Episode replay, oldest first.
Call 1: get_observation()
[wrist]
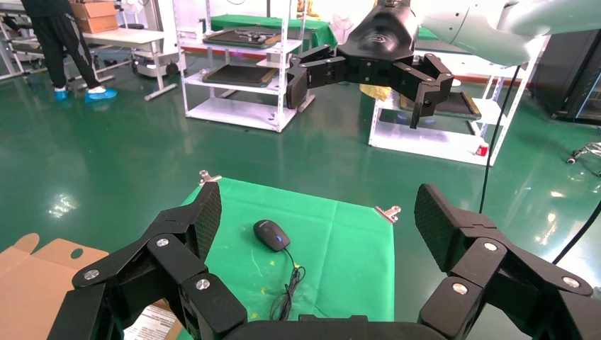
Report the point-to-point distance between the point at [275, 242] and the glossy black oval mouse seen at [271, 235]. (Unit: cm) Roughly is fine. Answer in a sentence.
Measured in 3D, the distance from the point at [275, 242] to the glossy black oval mouse seen at [271, 235] is 2 cm.

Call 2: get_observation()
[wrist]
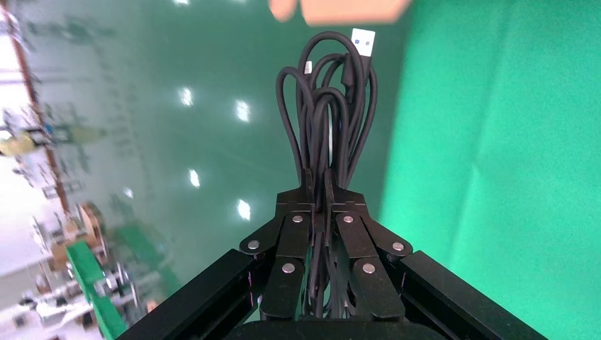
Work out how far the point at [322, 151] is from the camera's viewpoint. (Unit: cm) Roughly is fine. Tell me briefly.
The point at [322, 151] is at a depth of 16 cm.

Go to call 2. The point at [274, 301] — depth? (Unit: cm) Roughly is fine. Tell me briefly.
The point at [274, 301] sits 8 cm from the camera.

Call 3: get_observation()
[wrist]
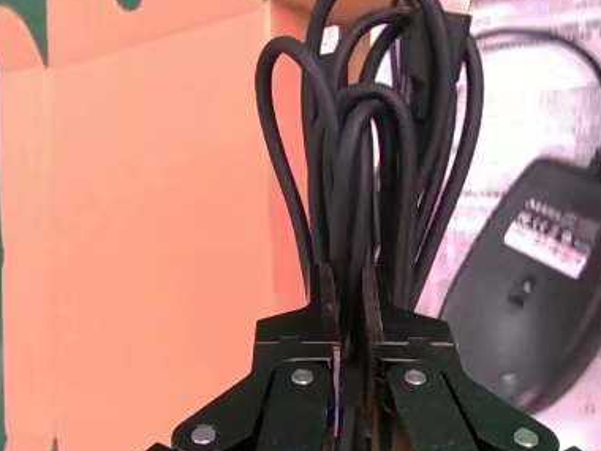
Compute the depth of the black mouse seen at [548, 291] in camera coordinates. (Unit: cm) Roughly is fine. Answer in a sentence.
From the viewpoint of this photo, the black mouse seen at [548, 291] is 25 cm away.

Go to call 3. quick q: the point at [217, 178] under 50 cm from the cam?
Yes.

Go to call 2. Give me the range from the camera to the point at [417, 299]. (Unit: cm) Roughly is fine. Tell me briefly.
The point at [417, 299] sits 10 cm from the camera.

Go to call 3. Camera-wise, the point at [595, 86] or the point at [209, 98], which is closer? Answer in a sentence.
Of the two, the point at [595, 86] and the point at [209, 98], the one nearest the camera is the point at [595, 86].

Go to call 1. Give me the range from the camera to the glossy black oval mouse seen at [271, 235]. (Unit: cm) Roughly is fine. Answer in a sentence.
The glossy black oval mouse seen at [271, 235] lies at roughly 72 cm from the camera.

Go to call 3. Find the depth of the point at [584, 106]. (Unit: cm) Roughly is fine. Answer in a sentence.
In camera coordinates, the point at [584, 106] has a depth of 26 cm.

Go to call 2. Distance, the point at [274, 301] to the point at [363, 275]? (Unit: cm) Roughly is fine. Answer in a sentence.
The 3D distance between the point at [274, 301] and the point at [363, 275] comes to 3 cm.

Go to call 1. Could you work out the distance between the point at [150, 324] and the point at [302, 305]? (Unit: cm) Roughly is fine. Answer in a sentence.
From the point at [150, 324] to the point at [302, 305] it is 28 cm.

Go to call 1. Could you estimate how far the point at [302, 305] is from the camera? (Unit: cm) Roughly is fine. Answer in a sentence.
The camera sees the point at [302, 305] at a depth of 61 cm.

